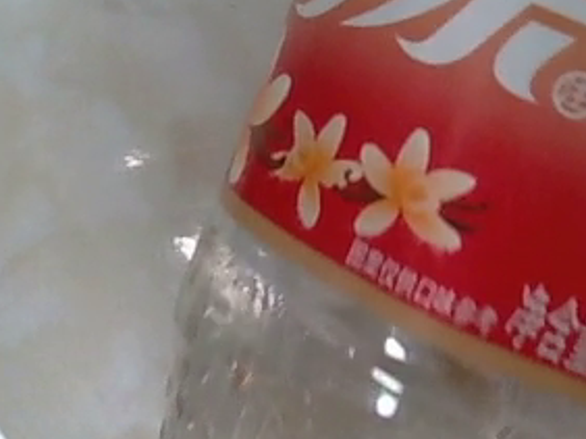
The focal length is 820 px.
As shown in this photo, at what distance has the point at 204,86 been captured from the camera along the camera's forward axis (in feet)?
0.43

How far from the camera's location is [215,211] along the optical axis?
0.13 m

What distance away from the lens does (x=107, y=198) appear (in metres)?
0.14

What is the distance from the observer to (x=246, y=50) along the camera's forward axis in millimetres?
130

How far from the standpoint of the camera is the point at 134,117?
0.14 metres

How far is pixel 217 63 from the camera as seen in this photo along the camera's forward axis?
5.17 inches

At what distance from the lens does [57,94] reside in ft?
0.46

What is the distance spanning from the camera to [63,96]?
13.9 cm

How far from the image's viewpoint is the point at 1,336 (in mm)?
147
